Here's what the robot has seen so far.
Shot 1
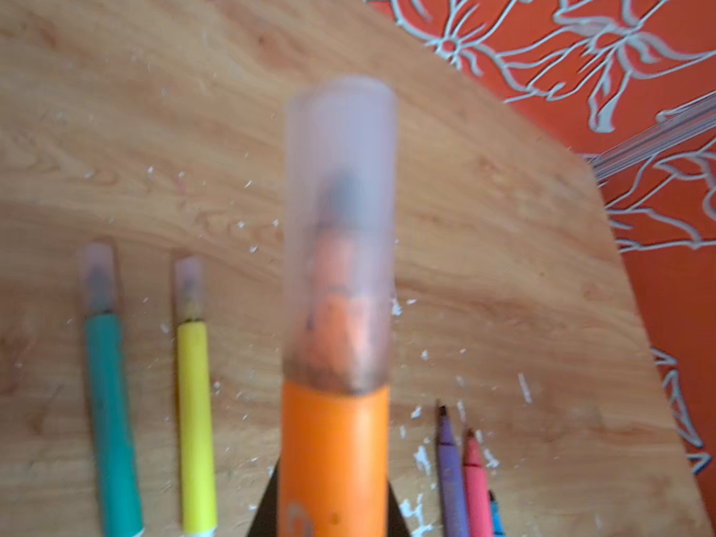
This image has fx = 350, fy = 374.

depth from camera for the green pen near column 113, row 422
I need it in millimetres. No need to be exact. about 152 mm
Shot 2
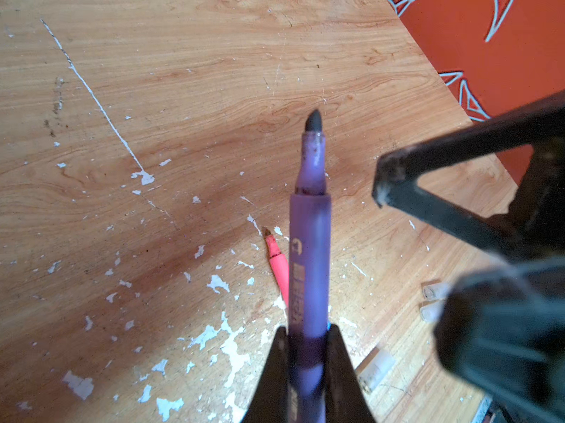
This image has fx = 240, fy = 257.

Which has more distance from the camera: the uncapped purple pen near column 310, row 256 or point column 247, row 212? point column 247, row 212
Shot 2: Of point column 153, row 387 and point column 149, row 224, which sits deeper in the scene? point column 149, row 224
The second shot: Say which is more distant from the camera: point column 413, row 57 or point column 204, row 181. point column 413, row 57
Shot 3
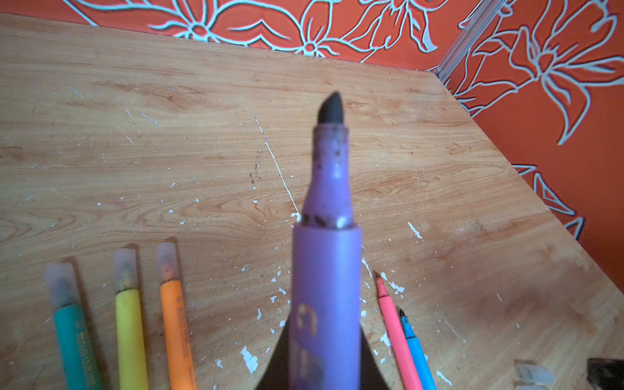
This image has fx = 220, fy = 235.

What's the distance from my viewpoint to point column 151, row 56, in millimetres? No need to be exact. about 349 mm
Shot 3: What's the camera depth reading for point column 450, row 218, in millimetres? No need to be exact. about 359 mm
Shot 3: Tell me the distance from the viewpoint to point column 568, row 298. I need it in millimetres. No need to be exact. about 344 mm
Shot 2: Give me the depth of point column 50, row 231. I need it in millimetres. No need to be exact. about 188 mm
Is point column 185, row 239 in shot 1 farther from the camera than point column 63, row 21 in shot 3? no
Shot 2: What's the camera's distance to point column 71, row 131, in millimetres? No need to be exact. about 213 mm
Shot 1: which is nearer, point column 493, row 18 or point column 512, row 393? point column 512, row 393
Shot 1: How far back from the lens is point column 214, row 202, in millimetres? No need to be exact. about 229 mm
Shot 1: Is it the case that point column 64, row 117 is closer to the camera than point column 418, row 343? yes
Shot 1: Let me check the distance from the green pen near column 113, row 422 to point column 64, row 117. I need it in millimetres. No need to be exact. about 163 mm
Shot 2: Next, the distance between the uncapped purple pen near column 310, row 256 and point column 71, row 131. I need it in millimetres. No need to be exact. about 241 mm
